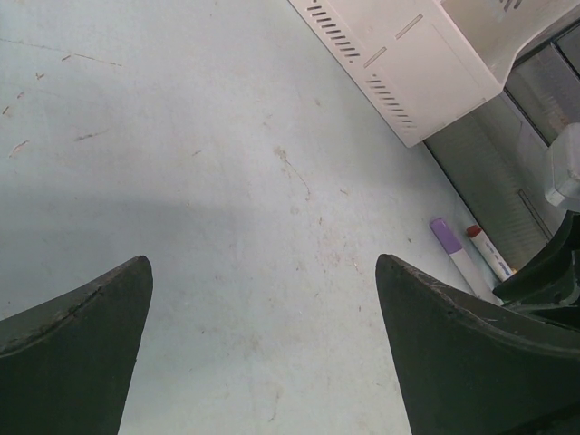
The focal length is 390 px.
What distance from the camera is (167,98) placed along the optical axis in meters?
0.227

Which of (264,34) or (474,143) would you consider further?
(474,143)

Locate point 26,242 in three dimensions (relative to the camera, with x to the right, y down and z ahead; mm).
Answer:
(-111, 11, 157)

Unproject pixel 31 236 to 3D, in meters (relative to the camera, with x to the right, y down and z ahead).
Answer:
(-0.111, 0.008, 0.159)

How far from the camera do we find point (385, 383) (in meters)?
0.246

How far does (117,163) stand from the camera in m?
0.194

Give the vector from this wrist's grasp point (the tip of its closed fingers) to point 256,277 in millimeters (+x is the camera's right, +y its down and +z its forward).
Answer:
(-9, 15, 69)

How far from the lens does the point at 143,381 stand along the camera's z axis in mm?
165

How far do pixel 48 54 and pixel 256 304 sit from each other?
0.559 feet

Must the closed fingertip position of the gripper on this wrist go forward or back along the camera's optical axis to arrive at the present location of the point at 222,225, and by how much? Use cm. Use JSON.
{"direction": "forward", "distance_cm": 6.9}

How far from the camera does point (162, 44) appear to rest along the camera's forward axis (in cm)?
23.9

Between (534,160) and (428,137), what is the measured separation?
8.5 cm

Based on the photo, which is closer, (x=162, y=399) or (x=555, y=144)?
(x=162, y=399)

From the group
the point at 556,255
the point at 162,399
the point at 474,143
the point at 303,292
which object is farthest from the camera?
the point at 474,143

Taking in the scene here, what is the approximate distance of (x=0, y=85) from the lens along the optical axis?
0.568 feet

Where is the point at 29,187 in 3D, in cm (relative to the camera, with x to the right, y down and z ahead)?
(-11.6, -1.4, 16.5)

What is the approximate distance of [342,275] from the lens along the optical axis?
25.8cm

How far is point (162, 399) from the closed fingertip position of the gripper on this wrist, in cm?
7.9

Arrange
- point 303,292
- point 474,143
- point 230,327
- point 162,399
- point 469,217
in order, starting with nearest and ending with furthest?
point 162,399 < point 230,327 < point 303,292 < point 474,143 < point 469,217

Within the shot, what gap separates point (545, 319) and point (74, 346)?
0.960ft

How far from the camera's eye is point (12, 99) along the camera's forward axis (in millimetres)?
174

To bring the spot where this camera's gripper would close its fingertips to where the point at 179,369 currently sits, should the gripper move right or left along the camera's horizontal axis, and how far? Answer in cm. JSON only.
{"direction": "left", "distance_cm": 4.0}

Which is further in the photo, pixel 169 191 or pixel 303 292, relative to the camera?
pixel 303 292

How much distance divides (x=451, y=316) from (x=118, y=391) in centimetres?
9.7

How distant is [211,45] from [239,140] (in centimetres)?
7.4

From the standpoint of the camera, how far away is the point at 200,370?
181 millimetres
